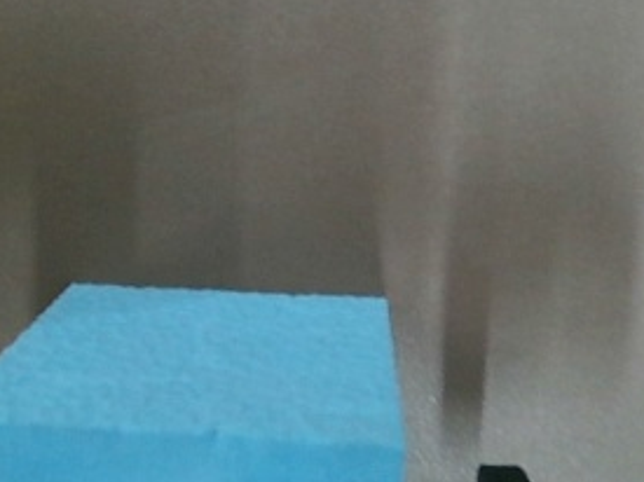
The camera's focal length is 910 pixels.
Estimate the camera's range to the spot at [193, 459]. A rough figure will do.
About 4 in

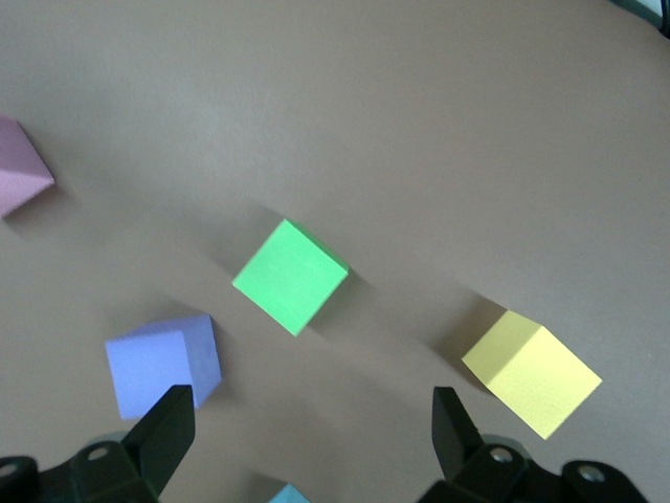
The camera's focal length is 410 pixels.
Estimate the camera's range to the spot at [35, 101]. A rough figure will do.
About 14 in

